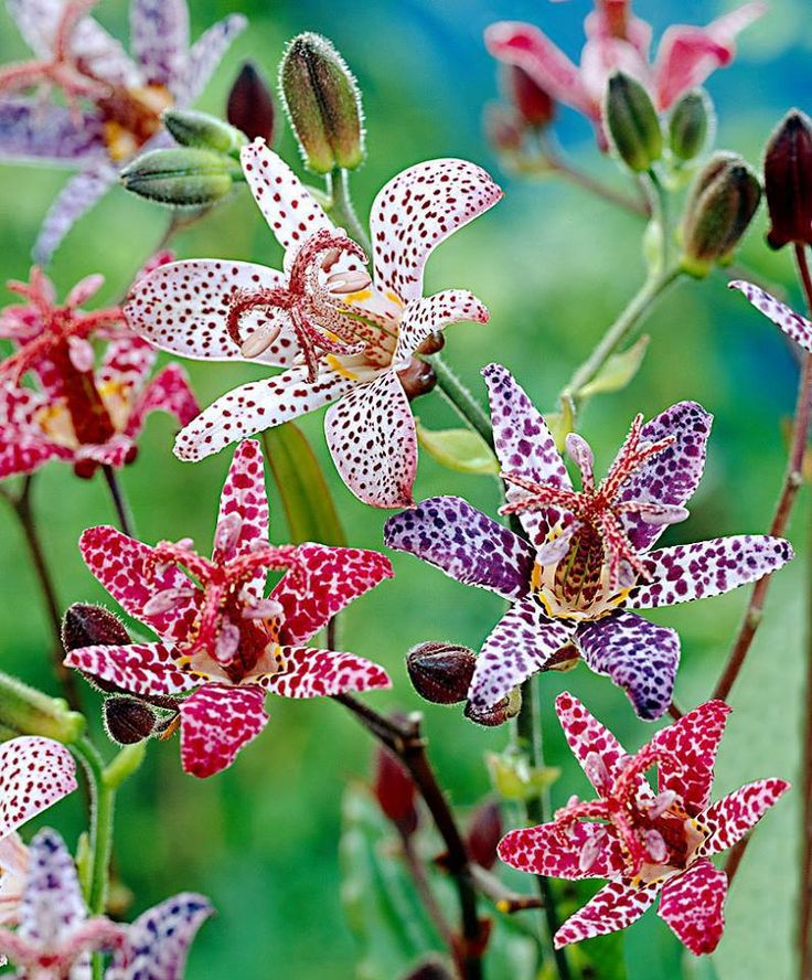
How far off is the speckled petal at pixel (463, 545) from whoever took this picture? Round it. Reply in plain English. The speckled petal at pixel (463, 545) lies at roughly 22cm from the camera.
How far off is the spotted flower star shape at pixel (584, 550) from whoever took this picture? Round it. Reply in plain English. The spotted flower star shape at pixel (584, 550) lies at roughly 23cm from the camera.
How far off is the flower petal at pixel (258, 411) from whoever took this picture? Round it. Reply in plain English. The flower petal at pixel (258, 411) lies at roughly 22cm from the camera.
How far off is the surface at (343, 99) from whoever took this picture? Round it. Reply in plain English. The surface at (343, 99) lies at roughly 24cm from the camera.
